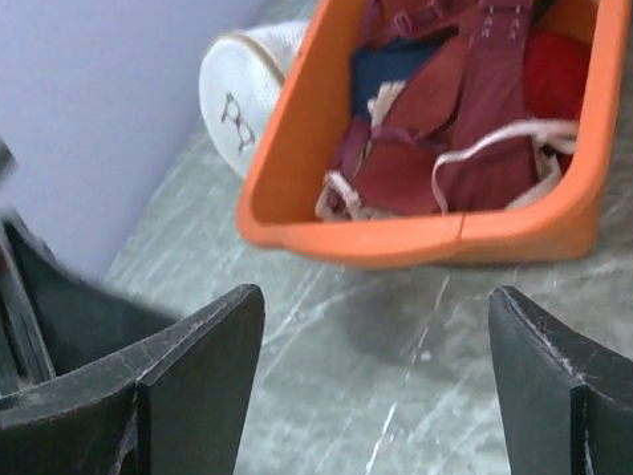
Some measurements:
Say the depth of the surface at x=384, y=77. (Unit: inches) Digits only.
19.1
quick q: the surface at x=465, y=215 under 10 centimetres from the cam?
Nope
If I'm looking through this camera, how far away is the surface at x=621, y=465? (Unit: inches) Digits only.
2.3
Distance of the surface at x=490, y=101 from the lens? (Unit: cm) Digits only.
35.9
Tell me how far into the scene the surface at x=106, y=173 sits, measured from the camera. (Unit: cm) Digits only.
79.5
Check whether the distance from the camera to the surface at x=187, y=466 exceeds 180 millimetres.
Nope
